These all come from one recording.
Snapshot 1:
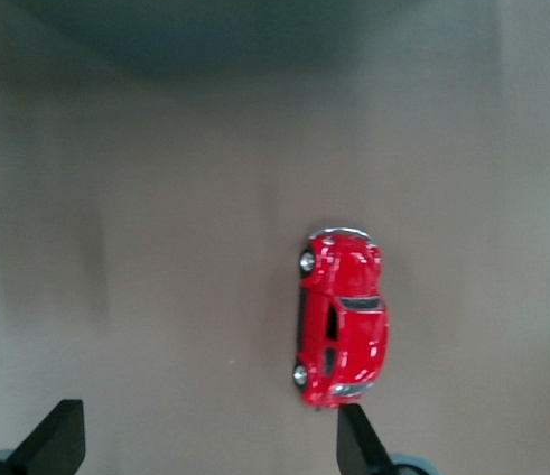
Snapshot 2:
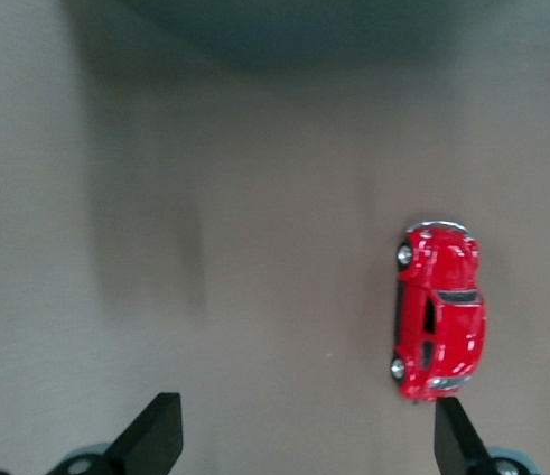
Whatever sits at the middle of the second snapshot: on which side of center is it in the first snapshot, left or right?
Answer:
left
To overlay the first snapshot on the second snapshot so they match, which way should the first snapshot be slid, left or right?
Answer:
right
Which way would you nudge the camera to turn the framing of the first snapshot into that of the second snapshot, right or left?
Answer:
left
